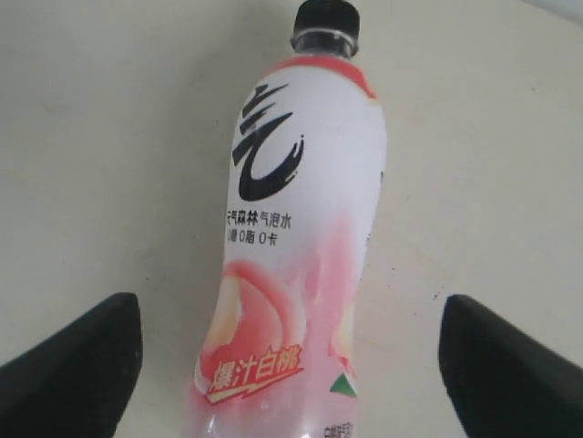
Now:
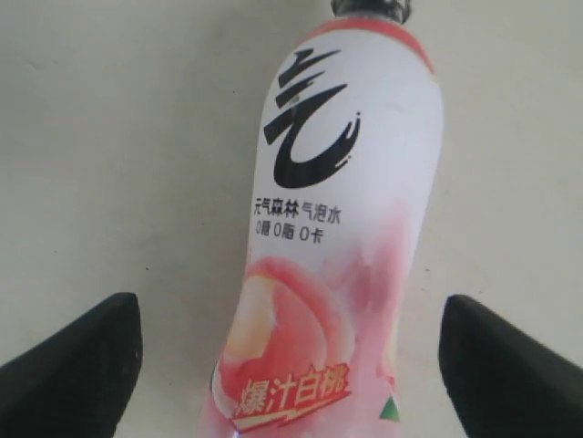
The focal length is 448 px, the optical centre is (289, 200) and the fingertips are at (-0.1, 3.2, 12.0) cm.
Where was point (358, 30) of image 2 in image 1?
[304, 66]
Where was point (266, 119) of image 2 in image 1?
[234, 144]
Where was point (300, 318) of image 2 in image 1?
[260, 308]
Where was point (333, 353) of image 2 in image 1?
[288, 336]
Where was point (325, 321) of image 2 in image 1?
[281, 310]
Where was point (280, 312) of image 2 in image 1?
[245, 305]
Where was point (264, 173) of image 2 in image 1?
[232, 190]
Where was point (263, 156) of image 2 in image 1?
[232, 175]
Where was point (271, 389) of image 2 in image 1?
[236, 368]
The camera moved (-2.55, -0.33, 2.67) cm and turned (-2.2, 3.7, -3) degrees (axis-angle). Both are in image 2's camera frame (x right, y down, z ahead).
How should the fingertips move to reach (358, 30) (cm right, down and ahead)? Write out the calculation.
In image 1: (304, 66)
Lens distortion: small
With the camera's turn undone = (304, 66) rotated by (2.2, -3.7, 3) degrees = (283, 47)
Disparity in x = 283 - 358 = -75 px
Pixels from centre = 283 - 289 = -6 px
Depth = (focal length * move right - pixels from centre * move ahead) / disparity = (448 * (-2.55) - (-6) * 2.67) / (-75) = (-1142.4 - (-16.02)) / (-75) = -1126.38 / (-75) = 15.0 cm
Right of the camera = (x - centre x) * depth / focal length = (358 - 289) * 15.0 / 448 = 2.3 cm
Down from the camera = (y - centre y) * depth / focal length = (30 - 200) * 15.0 / 448 = -5.7 cm
From the fingertips = (right, down, depth) - fingertips = (2.3, -5.7, 15.0) - (-0.1, 3.2, 12.0) = (2.4, -8.9, 3.0) cm
Is that point where the fingertips would close? no
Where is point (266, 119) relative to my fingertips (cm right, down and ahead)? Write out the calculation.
In image 1: (234, 144)
Lens distortion: small
With the camera's turn undone = (234, 144) rotated by (2.2, -3.7, 3) degrees = (207, 122)
Disparity in x = 207 - 266 = -59 px
Pixels from centre = 207 - 289 = -82 px
Depth = (focal length * move right - pixels from centre * move ahead) / disparity = (448 * (-2.55) - (-82) * 2.67) / (-59) = (-1142.4 - (-218.94)) / (-59) = -923.46 / (-59) = 15.7 cm
Right of the camera = (x - centre x) * depth / focal length = (266 - 289) * 15.7 / 448 = -0.8 cm
Down from the camera = (y - centre y) * depth / focal length = (119 - 200) * 15.7 / 448 = -2.8 cm
From the fingertips = (right, down, depth) - fingertips = (-0.8, -2.8, 15.7) - (-0.1, 3.2, 12.0) = (-0.7, -6.0, 3.7) cm
Is that point where the fingertips would close? no
